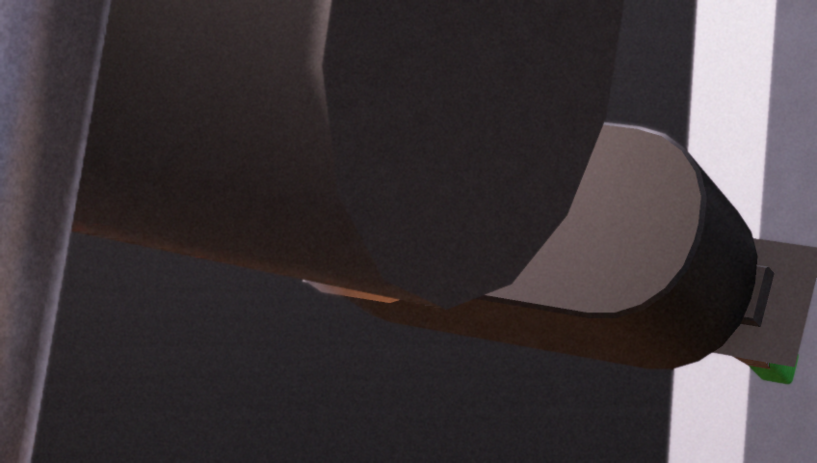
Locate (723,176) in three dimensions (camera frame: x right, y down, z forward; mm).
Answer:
(291, -51, 1944)

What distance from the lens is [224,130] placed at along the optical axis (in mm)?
360

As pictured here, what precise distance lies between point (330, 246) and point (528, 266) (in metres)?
0.134

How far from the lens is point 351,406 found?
324.7cm

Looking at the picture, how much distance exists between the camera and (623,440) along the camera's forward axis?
3319mm

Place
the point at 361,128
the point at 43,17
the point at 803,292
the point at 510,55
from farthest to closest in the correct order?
the point at 803,292, the point at 510,55, the point at 361,128, the point at 43,17

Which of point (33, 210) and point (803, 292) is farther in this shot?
point (803, 292)

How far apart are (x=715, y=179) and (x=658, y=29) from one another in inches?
49.36

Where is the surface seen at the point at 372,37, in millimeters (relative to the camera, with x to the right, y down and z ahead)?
(-6, -32, 352)

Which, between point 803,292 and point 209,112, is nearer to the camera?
point 209,112

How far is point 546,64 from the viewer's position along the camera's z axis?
0.402 m

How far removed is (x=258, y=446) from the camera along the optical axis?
3.243 meters

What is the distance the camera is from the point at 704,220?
0.480 m

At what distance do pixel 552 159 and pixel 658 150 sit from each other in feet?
0.281

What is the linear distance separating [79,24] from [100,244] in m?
2.829

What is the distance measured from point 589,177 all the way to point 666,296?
3.6 cm

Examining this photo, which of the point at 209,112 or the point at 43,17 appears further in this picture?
the point at 209,112

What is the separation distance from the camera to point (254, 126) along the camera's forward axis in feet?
1.165

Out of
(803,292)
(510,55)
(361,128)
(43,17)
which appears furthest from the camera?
(803,292)

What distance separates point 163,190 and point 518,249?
7.1 centimetres

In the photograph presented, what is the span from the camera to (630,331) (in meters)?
0.489

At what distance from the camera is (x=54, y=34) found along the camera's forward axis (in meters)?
0.332

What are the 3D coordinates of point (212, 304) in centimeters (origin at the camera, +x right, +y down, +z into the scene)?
(-29.7, 11.0, 318.1)
